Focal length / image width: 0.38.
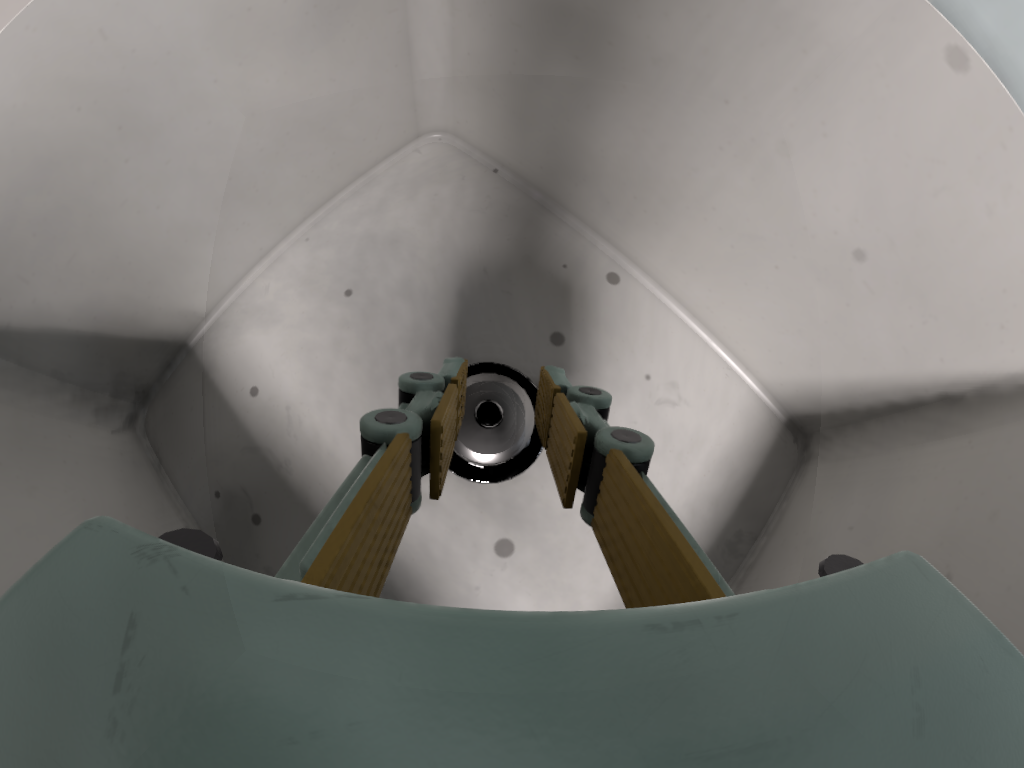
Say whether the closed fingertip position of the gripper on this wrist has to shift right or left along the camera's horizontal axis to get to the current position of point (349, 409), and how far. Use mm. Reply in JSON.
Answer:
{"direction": "left", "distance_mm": 119}

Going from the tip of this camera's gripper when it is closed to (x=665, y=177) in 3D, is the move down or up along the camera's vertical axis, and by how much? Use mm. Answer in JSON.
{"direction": "up", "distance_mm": 156}

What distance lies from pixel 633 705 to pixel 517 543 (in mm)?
265

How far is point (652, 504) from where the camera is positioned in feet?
0.30

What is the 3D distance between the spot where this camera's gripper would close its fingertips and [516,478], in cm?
10.0

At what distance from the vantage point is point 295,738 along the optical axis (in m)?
0.01

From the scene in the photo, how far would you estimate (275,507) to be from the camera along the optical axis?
25.8 cm

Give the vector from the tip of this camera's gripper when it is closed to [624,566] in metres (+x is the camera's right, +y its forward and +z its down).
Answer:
(0.036, -0.101, 0.040)

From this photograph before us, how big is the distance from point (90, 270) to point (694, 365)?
48.4 cm

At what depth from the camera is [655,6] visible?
0.454ft

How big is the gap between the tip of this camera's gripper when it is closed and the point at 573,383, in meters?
0.12

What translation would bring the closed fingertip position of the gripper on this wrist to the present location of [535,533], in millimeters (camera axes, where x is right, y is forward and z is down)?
(22, 72, 98)

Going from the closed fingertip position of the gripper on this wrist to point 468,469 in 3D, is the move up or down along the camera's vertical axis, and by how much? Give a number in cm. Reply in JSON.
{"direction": "down", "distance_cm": 5.1}

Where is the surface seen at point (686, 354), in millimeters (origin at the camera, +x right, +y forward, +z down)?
(151, 317, -25)

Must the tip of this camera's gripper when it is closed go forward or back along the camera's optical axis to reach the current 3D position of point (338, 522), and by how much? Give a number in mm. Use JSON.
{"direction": "back", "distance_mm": 128}

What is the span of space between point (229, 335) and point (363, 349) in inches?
5.35

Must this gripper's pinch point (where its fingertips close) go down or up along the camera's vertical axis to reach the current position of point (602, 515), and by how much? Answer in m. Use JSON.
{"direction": "down", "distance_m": 0.033}

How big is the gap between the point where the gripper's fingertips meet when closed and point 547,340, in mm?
122

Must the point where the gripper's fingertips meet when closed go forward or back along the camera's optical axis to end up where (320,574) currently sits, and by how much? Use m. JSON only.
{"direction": "back", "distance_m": 0.143}

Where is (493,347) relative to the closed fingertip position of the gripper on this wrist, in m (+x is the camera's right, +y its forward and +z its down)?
(-0.009, 0.104, -0.038)
